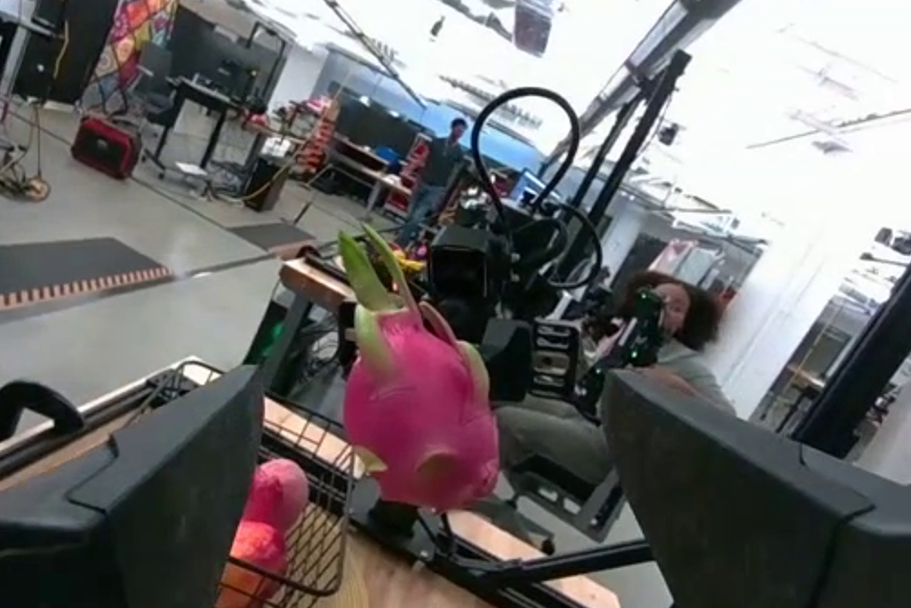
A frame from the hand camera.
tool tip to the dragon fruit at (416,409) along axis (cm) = 14.5
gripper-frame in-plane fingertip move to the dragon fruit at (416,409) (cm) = right: 0.1, down: 8.9
